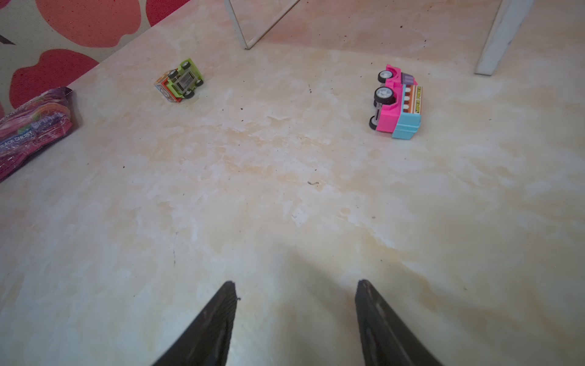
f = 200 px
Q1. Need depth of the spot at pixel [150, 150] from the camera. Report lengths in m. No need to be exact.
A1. Approximately 0.24 m

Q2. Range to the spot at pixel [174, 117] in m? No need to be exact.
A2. Approximately 0.26 m

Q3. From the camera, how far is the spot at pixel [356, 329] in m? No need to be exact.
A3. Approximately 0.11 m

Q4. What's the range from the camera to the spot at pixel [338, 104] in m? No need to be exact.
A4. Approximately 0.20 m

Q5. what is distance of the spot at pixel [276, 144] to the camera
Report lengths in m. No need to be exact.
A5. Approximately 0.19 m

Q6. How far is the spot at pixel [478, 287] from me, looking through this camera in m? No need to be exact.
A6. Approximately 0.11 m

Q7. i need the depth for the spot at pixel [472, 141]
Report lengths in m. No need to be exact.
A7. Approximately 0.15 m

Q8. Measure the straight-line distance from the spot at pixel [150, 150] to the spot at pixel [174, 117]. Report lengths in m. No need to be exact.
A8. Approximately 0.05 m

